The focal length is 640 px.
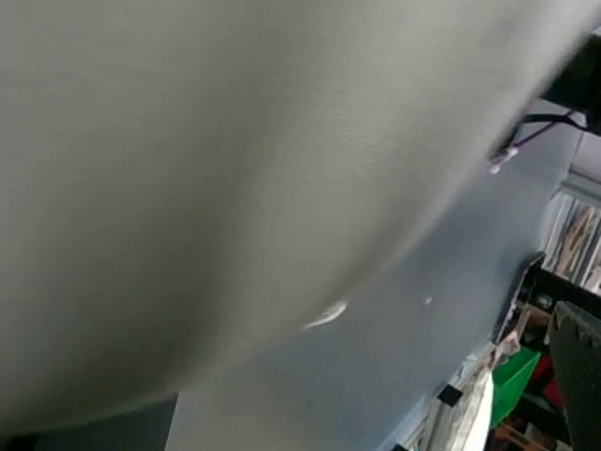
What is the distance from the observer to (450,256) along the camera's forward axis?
0.603 m

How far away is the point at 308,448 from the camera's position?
0.534 metres

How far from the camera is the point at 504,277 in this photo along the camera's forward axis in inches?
32.70

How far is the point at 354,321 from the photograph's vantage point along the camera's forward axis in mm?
484

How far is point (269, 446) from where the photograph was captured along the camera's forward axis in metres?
0.467

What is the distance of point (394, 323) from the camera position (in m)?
0.561

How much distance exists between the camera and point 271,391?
0.426 metres

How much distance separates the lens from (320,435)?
54.1 cm
